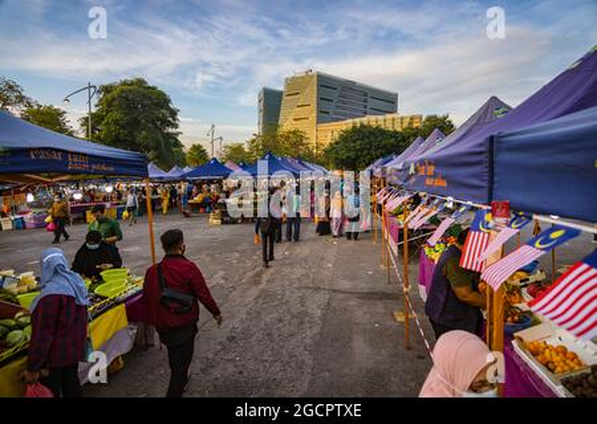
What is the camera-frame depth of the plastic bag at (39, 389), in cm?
282.0
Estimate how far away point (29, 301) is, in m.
4.273
